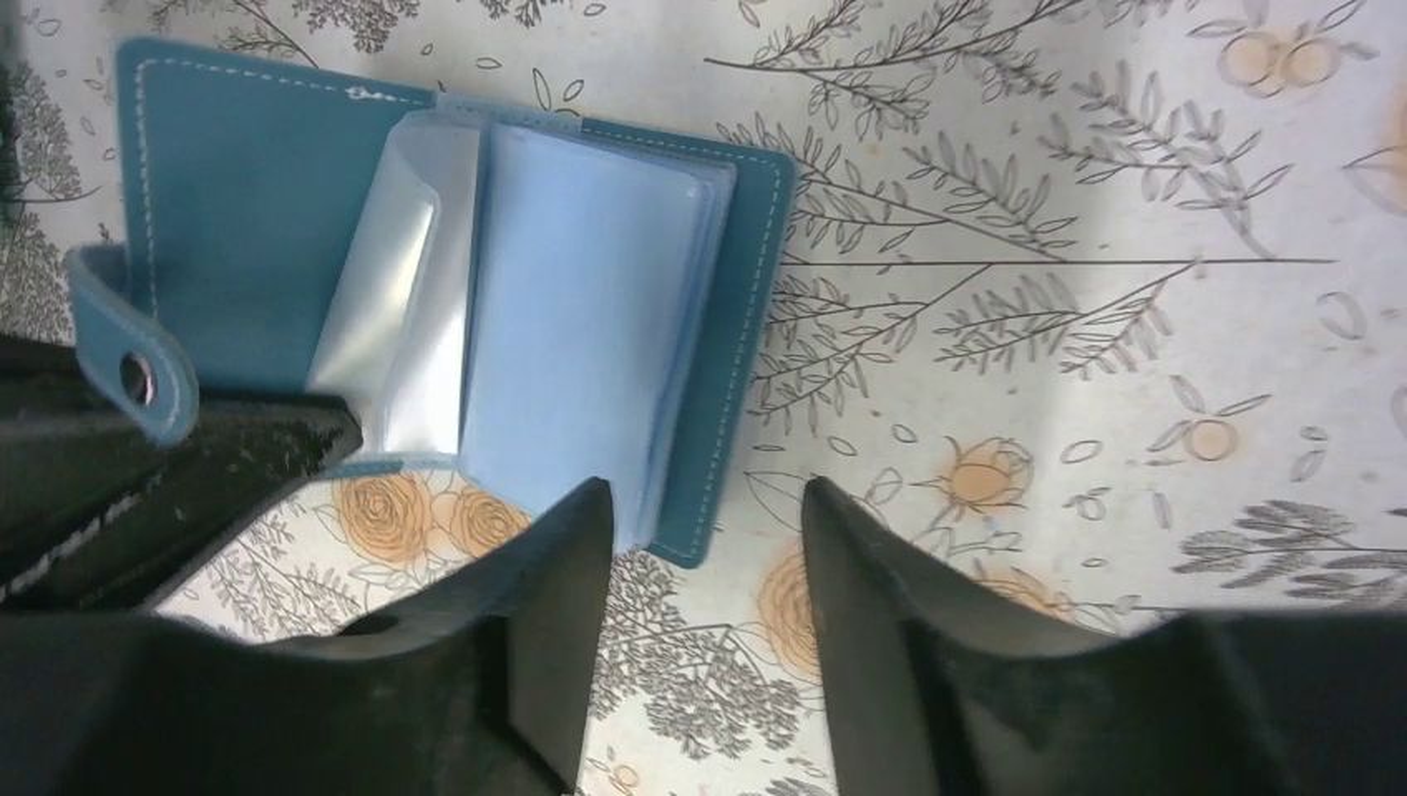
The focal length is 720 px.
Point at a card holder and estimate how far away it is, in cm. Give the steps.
Location: (256, 136)
Edges: (128, 216), (751, 364)
Apparent size = sqrt((751 - 128)^2 + (364 - 216)^2) = 640 px
Actual size: about 13.3 cm
Distance = focal length * actual size / apparent size = 720 * 13.3 / 640 = 15.0 cm
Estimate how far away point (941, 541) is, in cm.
17.8
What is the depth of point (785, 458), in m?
0.19
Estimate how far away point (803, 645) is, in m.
0.20
